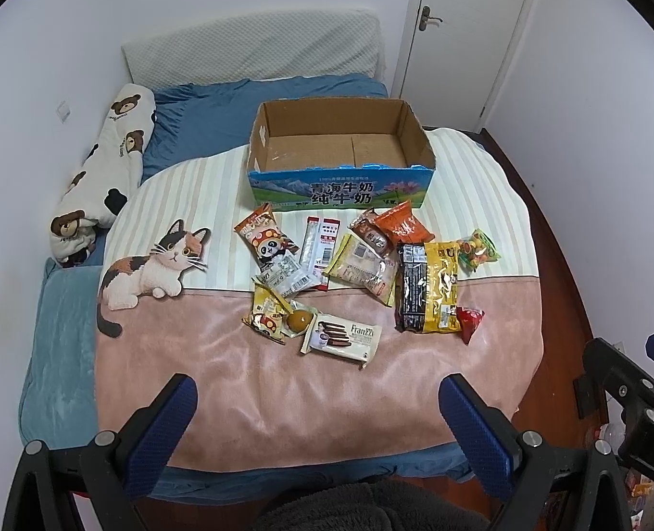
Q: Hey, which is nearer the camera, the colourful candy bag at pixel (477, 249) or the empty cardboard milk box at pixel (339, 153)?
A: The colourful candy bag.
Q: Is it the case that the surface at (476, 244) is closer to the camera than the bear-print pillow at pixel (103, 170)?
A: Yes.
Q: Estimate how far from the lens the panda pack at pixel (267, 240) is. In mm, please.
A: Roughly 492 mm.
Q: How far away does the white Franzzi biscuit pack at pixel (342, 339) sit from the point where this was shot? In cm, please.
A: Roughly 44.3 cm.
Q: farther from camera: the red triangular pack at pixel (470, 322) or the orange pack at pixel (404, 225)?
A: The orange pack.
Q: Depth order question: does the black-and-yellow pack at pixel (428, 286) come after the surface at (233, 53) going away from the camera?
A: No.
